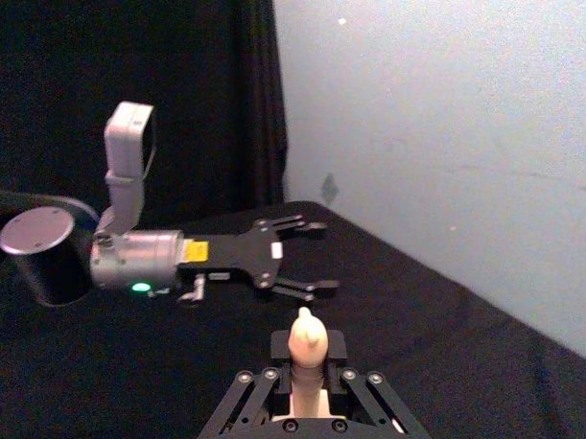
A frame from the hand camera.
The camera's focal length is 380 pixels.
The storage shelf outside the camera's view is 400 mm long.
Which is the closer of the two, the spot at pixel x=353, y=137 or the point seen at x=306, y=338?
the point seen at x=306, y=338
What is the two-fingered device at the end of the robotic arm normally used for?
It is normally used for grasping and holding objects so that they can be moved.
The spot at pixel x=461, y=99 — depth (millimeters)?
about 483 mm
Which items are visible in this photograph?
The photograph shows a robotic arm with a two-fingered gripper, a second gripper with a pale rounded object, dark fabric and a light-coloured wall.
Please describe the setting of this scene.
The scene is an indoor robotics workspace with a surface covered in black fabric beside a pale wall.
Estimate how far from the lens the spot at pixel x=452, y=113 is. Report lengths in millimeters.
about 500 mm
Who's closer to the camera, the spot at pixel x=190, y=176 or the spot at pixel x=87, y=350?
the spot at pixel x=87, y=350
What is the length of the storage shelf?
The storage shelf is 400 mm long.
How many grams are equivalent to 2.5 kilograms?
2,500 grams
